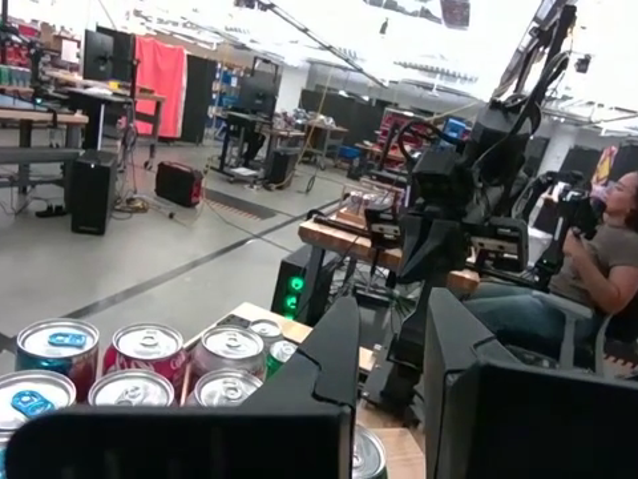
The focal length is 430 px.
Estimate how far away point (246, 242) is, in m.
3.956
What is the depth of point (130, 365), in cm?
32.9
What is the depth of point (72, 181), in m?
3.226
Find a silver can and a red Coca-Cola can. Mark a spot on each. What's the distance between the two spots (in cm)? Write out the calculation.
Silver can: at (125, 387), depth: about 29.6 cm
Red Coca-Cola can: at (146, 347), depth: about 34.3 cm
Difference across the image: about 1.7 cm
Depth difference = 34.3 - 29.6 = 4.7 cm
Total distance = sqrt(difference across the image^2 + depth difference^2) = sqrt(1.7^2 + 4.7^2) = 5.0 cm
